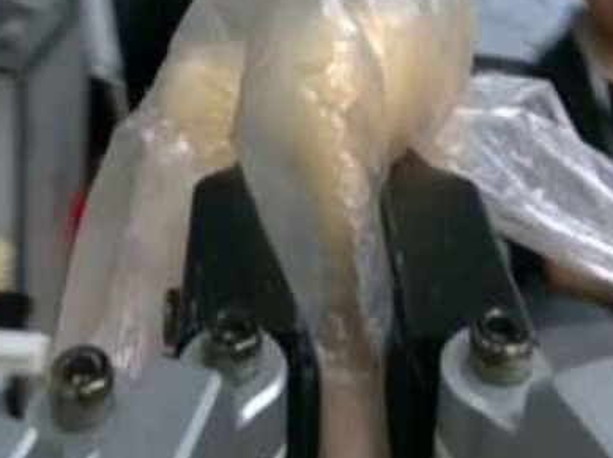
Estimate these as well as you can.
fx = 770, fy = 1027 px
Let me know how far beyond the spot at x=96, y=24 the spot at x=14, y=44 sits along the viewing direction. (in m)

Just about 0.57 metres.

Depth to the spot at x=3, y=145, please. (in m)

Depth: 1.66 metres.

Distance of the spot at x=533, y=32 from the lens, in m?

Roughly 2.52 metres.

Any idea how far the spot at x=96, y=24 is from the spot at x=533, y=32, in m?

It's about 1.80 metres.

The spot at x=14, y=44 is how far from the spot at x=3, y=145, in m?

Somewhere around 0.17 metres.

